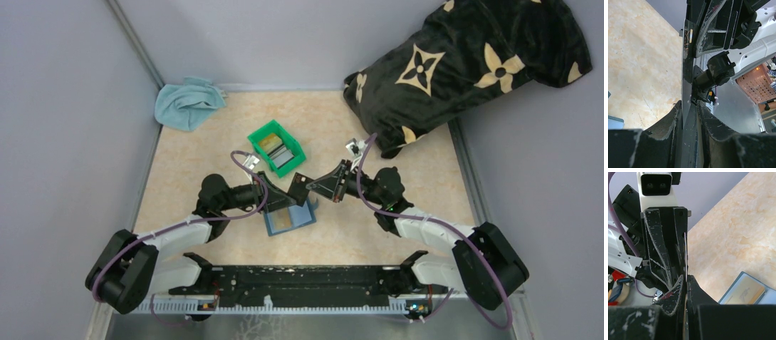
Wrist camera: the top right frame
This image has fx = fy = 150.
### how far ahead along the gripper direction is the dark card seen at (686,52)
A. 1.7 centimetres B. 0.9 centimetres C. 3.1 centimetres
C

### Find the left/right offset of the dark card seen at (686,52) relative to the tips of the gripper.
left by 0.3 centimetres

